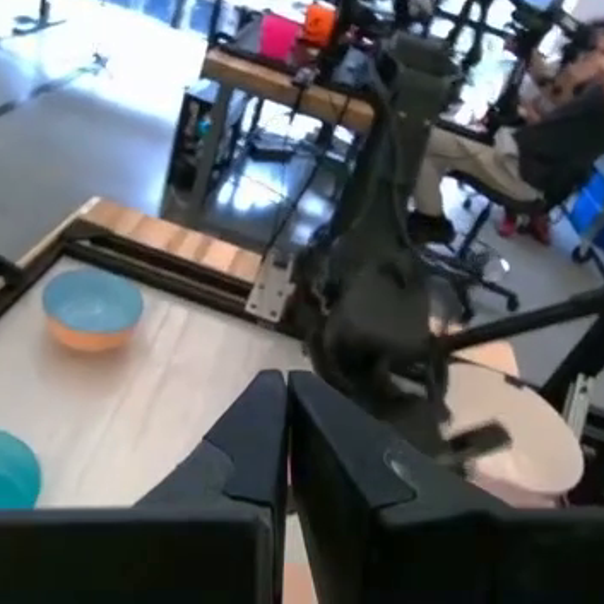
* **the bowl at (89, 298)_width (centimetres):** 11.7
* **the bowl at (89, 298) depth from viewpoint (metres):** 0.714
